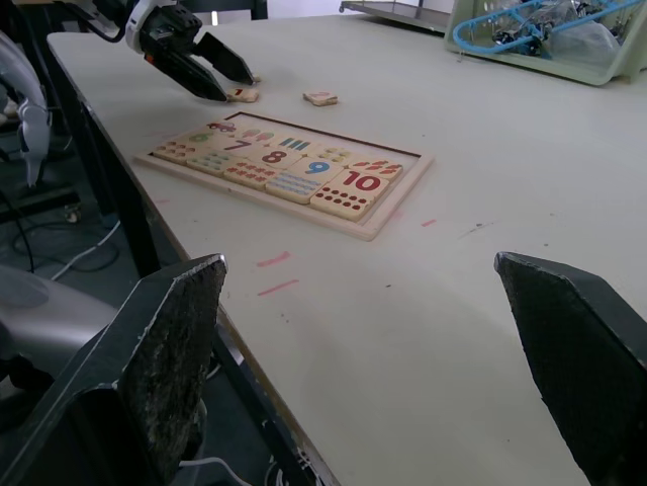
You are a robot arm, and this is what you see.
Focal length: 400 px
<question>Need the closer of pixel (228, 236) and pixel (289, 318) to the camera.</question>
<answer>pixel (289, 318)</answer>
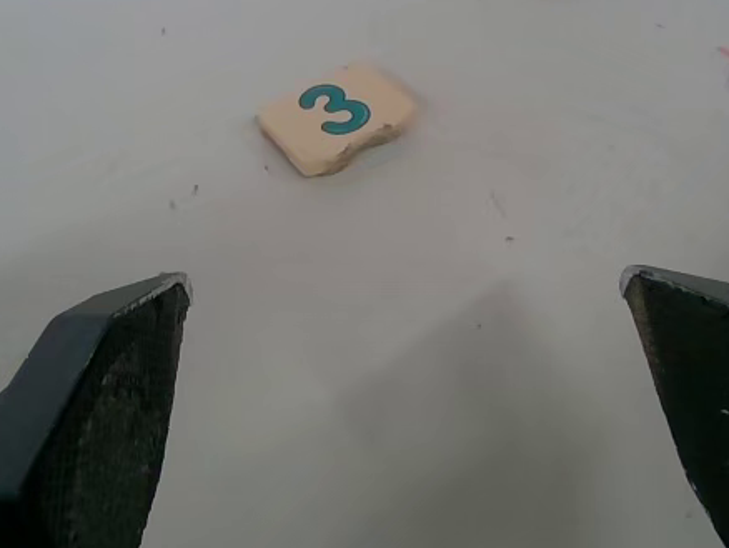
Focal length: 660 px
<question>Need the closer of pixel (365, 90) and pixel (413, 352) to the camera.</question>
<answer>pixel (413, 352)</answer>
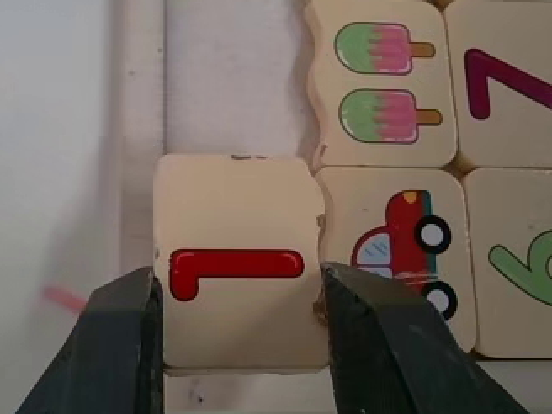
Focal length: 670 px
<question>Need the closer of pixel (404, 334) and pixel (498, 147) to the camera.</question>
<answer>pixel (404, 334)</answer>
